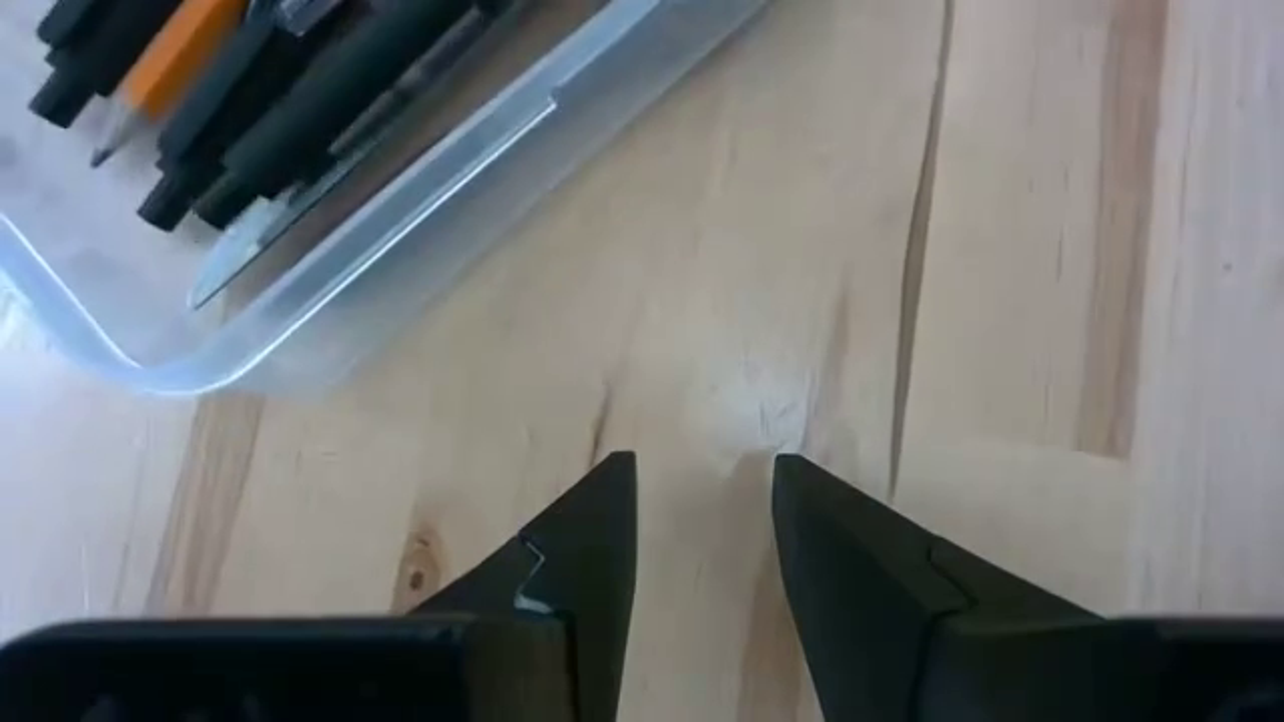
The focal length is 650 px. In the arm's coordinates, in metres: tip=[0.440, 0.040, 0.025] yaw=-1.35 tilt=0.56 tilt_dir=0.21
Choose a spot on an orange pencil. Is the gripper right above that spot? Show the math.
Orange pencil: at (181, 51)
Where the gripper would land: (701, 484)
Gap right in the image ≈ -0.100 m
Gap up in the image ≈ 0.082 m
Image right, in the arm's axes = (cos(yaw), sin(yaw)) = (cos(-1.35), sin(-1.35)) = (0.219, -0.976)
Image up, in the arm's axes = (-sin(yaw), cos(yaw)) = (0.976, 0.219)
Move = gap right × image right + gap up × image up = -0.100 × (0.219, -0.976) + 0.082 × (0.976, 0.219) = (0.058, 0.116) m
Goal = tip + move = (0.440, 0.040) + (0.058, 0.116) = (0.498, 0.156) m
Length of the move = √(0.058² + 0.116²) = 0.130 m
Lined up (within 0.02 m)? 0.130 ≥ 0.02, so no
